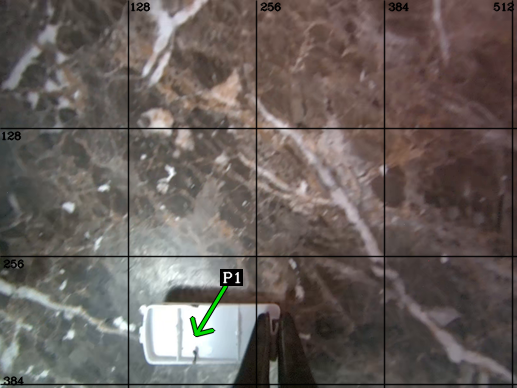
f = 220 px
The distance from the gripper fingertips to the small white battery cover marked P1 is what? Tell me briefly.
Straight-line range from the fingertips to the small white battery cover marked P1: 38 millimetres.
